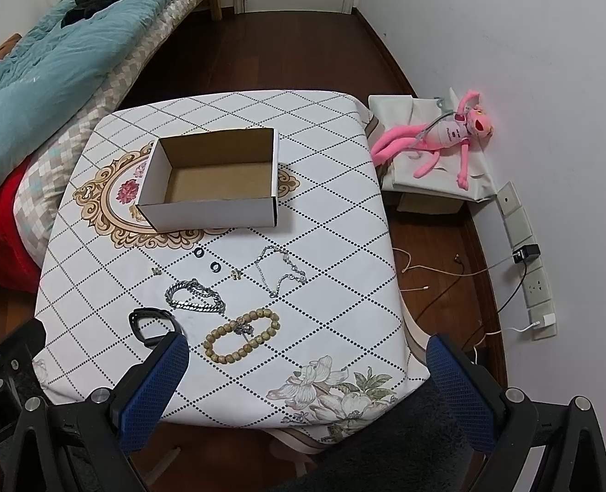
- the pink plush toy seen at (443, 139) z distance from camera: 745 millimetres.
- distance camera to the white diamond-pattern cloth seen at (337, 226): 381 millimetres.
- shallower of the surface at (489, 329) and the surface at (472, 433): The surface at (472, 433).
- farther from viewpoint the surface at (68, 246) vs the surface at (435, 242): The surface at (435, 242).
- the surface at (185, 433) depth estimate: 592 millimetres.
- measured depth of the surface at (126, 341): 298 millimetres.
- the surface at (137, 354) depth value: 293 millimetres.
- the white diamond-pattern cloth seen at (337, 226) to the pink plush toy seen at (443, 139) straight line: 607 millimetres.
